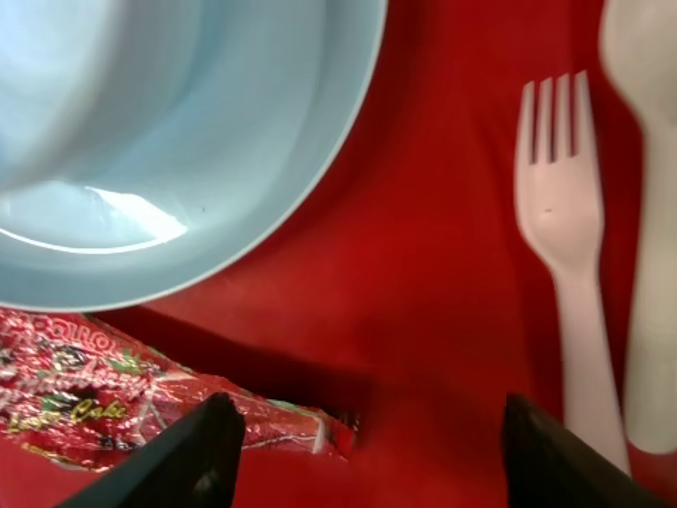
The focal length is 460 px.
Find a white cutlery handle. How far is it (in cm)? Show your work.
Location: (660, 397)
Edges: (660, 129), (660, 452)
Size in pixels = 452 − 129 = 323 px
True size ≈ 10.1 cm
Depth = focal length × true size / size in pixels = 460 × 10.1 / 323 = 14.4 cm
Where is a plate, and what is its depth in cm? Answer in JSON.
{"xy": [96, 242], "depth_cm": 14.1}
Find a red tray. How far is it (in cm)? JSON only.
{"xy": [381, 315], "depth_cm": 14.8}
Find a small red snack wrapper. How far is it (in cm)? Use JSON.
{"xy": [65, 387], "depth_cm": 14.0}
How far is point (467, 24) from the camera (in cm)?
13.6
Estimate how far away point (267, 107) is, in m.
0.136
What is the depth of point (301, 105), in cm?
13.5
